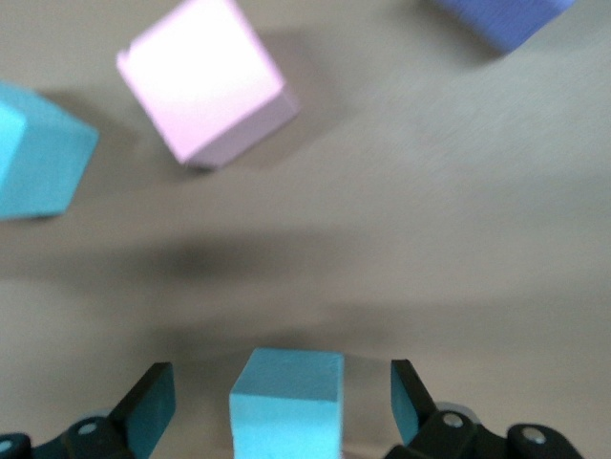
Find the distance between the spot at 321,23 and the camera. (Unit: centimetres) 22.3
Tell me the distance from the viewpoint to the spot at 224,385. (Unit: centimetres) 25.9
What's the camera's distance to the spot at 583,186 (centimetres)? 21.7
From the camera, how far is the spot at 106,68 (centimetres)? 24.3
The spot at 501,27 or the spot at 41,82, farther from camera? spot at 41,82
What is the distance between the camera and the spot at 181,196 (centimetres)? 24.7
